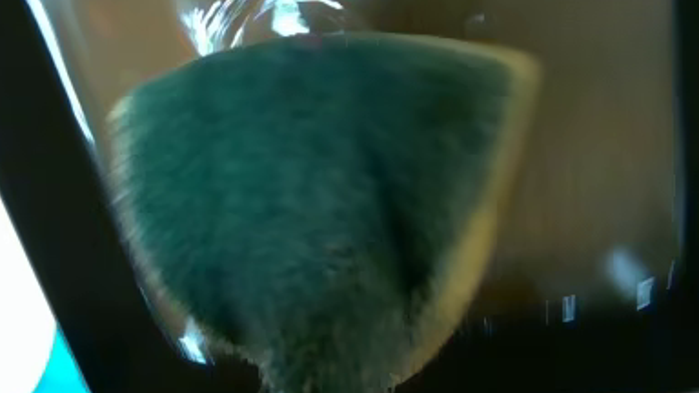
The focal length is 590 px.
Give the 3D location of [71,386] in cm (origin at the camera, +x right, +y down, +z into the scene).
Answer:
(-10.5, 7.2, 21.7)

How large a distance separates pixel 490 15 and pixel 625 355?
0.341 ft

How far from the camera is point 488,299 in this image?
0.627 ft

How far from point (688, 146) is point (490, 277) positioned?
0.066m

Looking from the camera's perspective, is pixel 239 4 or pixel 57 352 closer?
pixel 239 4

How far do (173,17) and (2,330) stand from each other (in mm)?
137

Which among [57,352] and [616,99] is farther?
[57,352]

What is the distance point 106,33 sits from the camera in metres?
0.168

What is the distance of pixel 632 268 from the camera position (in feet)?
0.598

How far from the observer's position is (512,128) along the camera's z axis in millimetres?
169

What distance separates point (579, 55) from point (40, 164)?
154 millimetres

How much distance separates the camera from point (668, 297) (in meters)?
0.181

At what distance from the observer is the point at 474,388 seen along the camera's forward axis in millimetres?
177

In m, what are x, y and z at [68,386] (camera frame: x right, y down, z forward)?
(-0.106, 0.072, 0.217)

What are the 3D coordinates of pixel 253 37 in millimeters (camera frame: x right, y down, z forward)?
(-27, -45, 165)

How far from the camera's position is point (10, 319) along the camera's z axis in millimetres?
211

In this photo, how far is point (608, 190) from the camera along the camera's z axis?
0.570 feet

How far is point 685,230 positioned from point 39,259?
7.39 inches

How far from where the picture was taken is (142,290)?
0.659ft

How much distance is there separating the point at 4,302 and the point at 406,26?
0.565 feet
